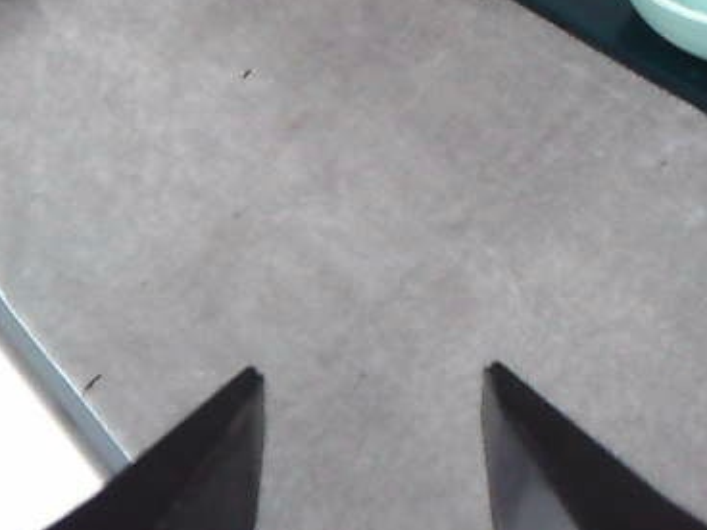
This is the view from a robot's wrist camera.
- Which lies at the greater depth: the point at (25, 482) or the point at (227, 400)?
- the point at (25, 482)
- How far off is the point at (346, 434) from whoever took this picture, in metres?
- 0.33 meters
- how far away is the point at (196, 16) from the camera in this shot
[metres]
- 0.44 meters
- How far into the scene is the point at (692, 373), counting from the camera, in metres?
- 0.30 meters
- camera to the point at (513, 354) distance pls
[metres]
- 0.32 meters
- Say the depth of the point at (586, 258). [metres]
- 0.33 meters
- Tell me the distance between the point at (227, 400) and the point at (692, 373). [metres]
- 0.24 meters
